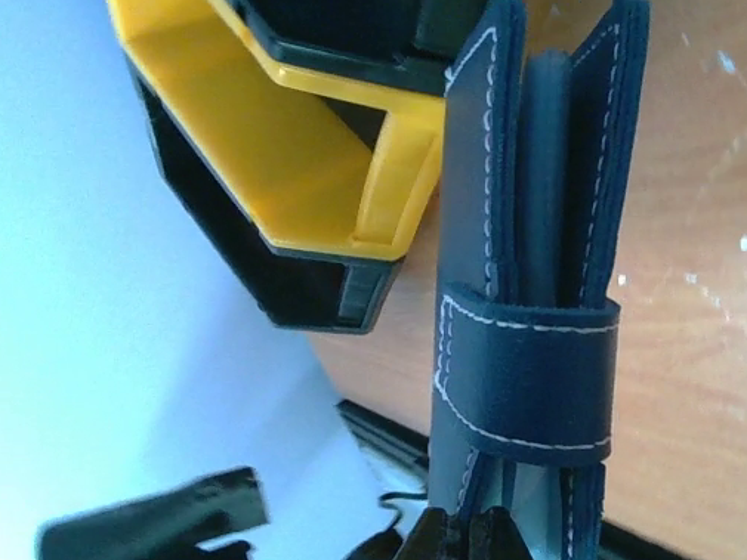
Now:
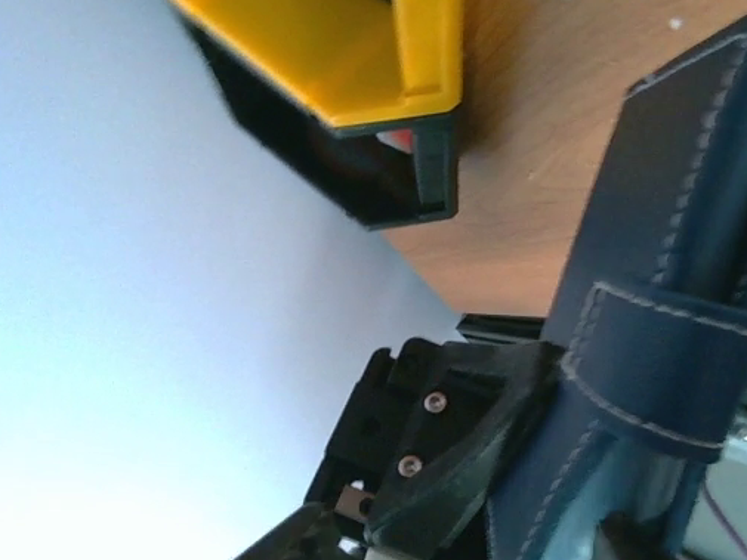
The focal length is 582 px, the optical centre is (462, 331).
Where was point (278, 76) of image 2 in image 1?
[228, 178]
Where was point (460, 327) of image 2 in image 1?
[339, 407]
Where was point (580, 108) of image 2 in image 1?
hidden
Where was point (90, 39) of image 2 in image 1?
[16, 16]
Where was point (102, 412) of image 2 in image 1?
out of view
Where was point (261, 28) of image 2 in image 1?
[222, 123]
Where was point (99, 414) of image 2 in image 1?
out of view
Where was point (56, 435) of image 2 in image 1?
out of view
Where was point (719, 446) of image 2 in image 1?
on the gripper
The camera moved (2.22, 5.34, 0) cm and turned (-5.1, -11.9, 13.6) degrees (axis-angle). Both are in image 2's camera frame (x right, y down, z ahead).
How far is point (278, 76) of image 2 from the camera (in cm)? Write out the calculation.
In image 1: (228, 178)
Lens distortion: small
With the camera's turn undone = (228, 178) rotated by (5.1, 11.9, -13.6) degrees = (321, 177)
Parallax in y = 177 - 76 = 101 px
Pixels from centre = 177 - 331 = -154 px
Depth = (focal length × move down - pixels from centre × move ahead) / parallax = (582 × 5.34 - (-154) × 0) / 101 = (3107.88 - 0) / 101 = 3107.88 / 101 = 30.8 cm
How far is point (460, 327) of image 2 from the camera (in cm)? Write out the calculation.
In image 1: (339, 407)
Lens distortion: small
With the camera's turn undone = (339, 407) rotated by (5.1, 11.9, -13.6) degrees = (476, 366)
Parallax in y = 366 - 327 = 39 px
Pixels from centre = 366 - 331 = 35 px
Depth = (focal length × move down - pixels from centre × move ahead) / parallax = (582 × 5.34 - 35 × 0) / 39 = (3107.88 - 0) / 39 = 3107.88 / 39 = 79.7 cm
